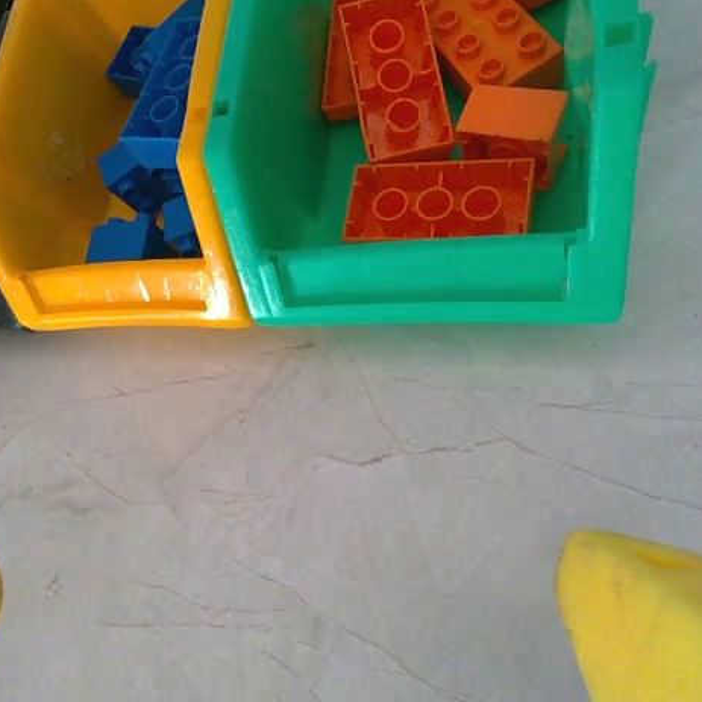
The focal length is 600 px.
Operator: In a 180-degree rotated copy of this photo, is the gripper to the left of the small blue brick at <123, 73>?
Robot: yes
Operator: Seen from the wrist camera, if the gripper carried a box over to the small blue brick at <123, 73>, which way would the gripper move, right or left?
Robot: left
